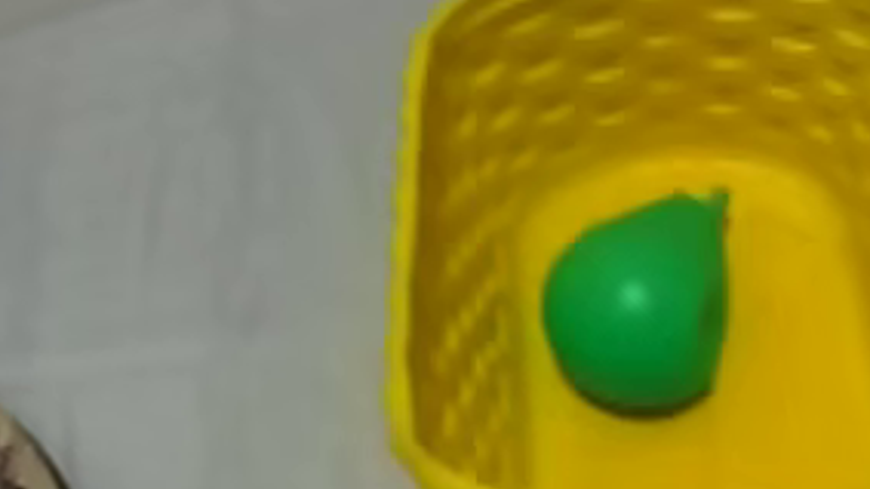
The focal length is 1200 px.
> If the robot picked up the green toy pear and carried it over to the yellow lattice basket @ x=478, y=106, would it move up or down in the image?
up
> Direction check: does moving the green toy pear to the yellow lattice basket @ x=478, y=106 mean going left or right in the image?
left
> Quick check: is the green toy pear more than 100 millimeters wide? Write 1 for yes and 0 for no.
0
